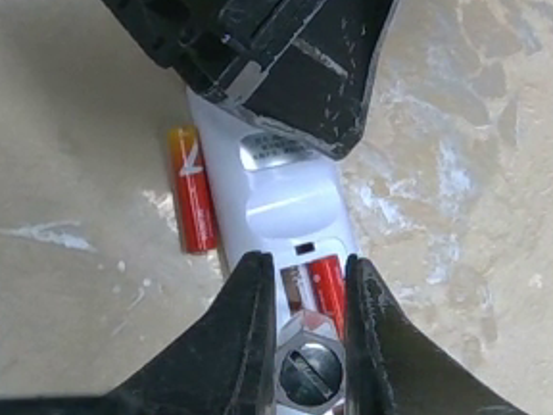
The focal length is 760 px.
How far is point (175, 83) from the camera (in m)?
0.265
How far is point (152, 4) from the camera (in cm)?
16.6
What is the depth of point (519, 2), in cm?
31.8
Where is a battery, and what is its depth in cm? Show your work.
Location: (196, 214)
Opposite edges: (183, 128), (201, 251)
Span in the image = √((201 − 183)² + (251 − 128)²) = 124 px
True span ≈ 4.2 cm
Depth = focal length × true span / span in the image = 760 × 4.2 / 124 = 25.7 cm
